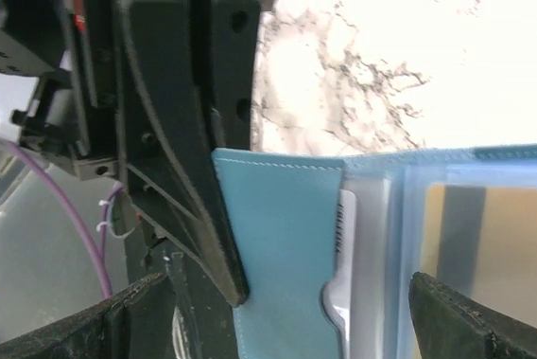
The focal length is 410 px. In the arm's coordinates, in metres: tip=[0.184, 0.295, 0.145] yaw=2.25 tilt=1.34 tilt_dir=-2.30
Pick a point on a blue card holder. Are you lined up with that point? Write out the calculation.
Blue card holder: pixel (333, 354)
Going straight down, the gripper lands at: (299, 285)
Gap right in the picture ~ 0.001 m
Gap up in the picture ~ -0.023 m
Picture right, in the arm's axes = (cos(yaw), sin(yaw)) = (cos(2.25), sin(2.25)) = (-0.628, 0.778)
Picture up, in the arm's axes = (-sin(yaw), cos(yaw)) = (-0.778, -0.628)
Move = gap right * picture right + gap up * picture up = 0.001 * (-0.628, 0.778) + (-0.023) * (-0.778, -0.628) = (0.017, 0.015) m
New position = tip + move = (0.184, 0.295) + (0.017, 0.015) = (0.201, 0.310) m
Length of the move = sqrt(0.017**2 + 0.015**2) = 0.023 m
Lined up (within 0.02 m)? 0.023 >= 0.02, so no
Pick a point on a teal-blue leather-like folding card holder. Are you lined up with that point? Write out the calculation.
Teal-blue leather-like folding card holder: pixel (500, 218)
Going straight down, the gripper lands at: (299, 285)
Gap right in the picture ~ 0.070 m
Gap up in the picture ~ 0.014 m
Picture right, in the arm's axes = (cos(yaw), sin(yaw)) = (cos(2.25), sin(2.25)) = (-0.628, 0.778)
Picture up, in the arm's axes = (-sin(yaw), cos(yaw)) = (-0.778, -0.628)
Move = gap right * picture right + gap up * picture up = 0.070 * (-0.628, 0.778) + 0.014 * (-0.778, -0.628) = (-0.055, 0.046) m
New position = tip + move = (0.184, 0.295) + (-0.055, 0.046) = (0.129, 0.341) m
Length of the move = sqrt((-0.055)**2 + 0.046**2) = 0.072 m
Lined up (within 0.02 m)? 0.072 >= 0.02, so no
